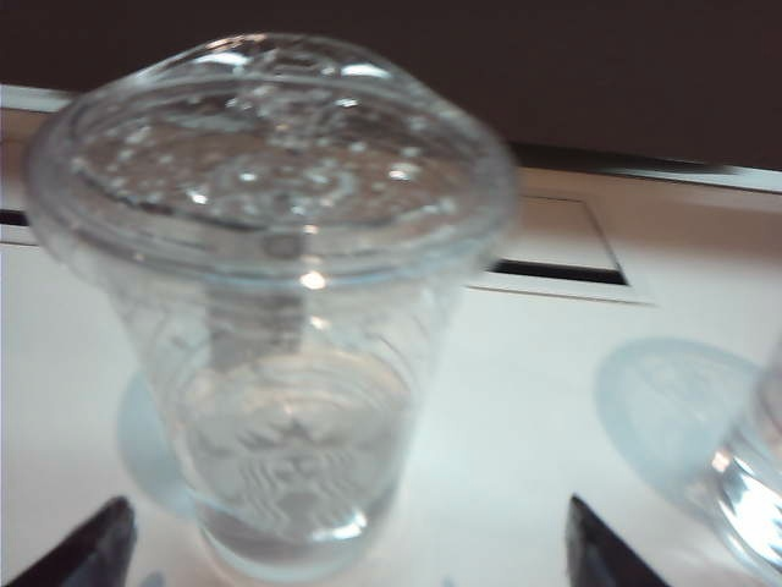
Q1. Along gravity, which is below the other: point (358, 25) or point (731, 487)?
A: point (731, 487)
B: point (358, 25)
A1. A

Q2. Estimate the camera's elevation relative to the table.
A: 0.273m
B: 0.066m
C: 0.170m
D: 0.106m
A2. C

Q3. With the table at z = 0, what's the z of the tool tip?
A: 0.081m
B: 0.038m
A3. A

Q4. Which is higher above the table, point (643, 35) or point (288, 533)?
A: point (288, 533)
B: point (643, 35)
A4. B

